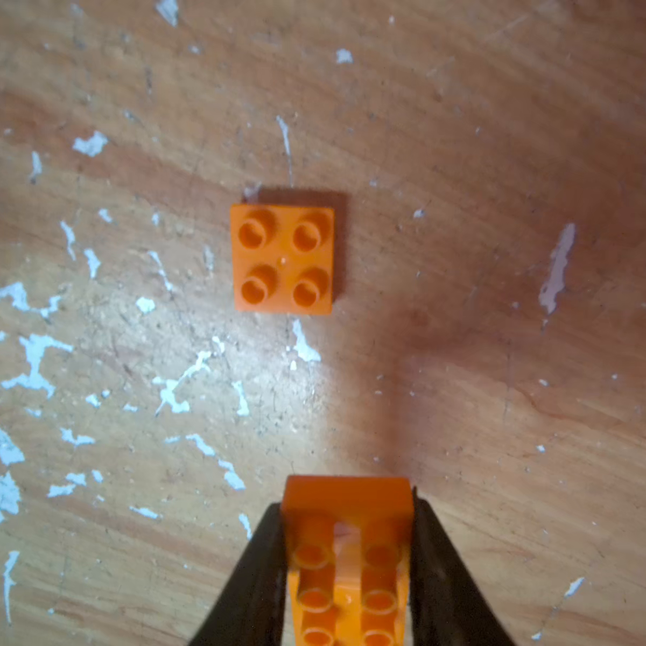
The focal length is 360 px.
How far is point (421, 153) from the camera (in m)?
0.112
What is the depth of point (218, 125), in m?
0.111
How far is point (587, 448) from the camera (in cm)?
14.2
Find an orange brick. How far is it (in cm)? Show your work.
Location: (281, 238)
Opposite edges: (232, 257), (333, 261)
Apparent size = sqrt((333 - 232)^2 + (261 - 257)^2) = 101 px
Real size: about 3.1 cm
Depth = focal length * real size / apparent size = 360 * 3.1 / 101 = 11.0 cm
